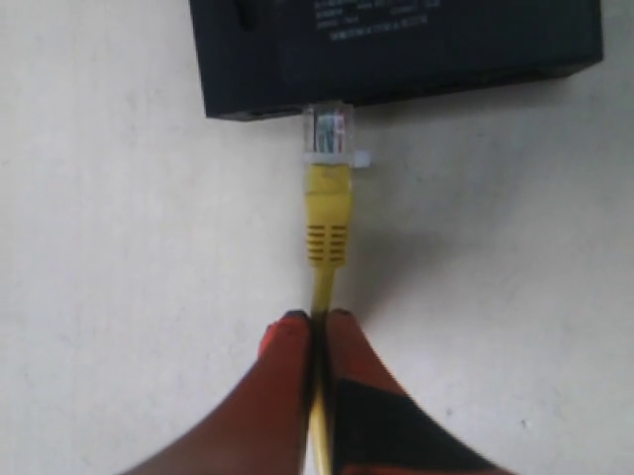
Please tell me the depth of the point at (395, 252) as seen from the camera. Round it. 13 centimetres.
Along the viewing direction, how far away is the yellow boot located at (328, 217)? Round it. 11 centimetres.
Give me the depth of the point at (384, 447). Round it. 6 centimetres.
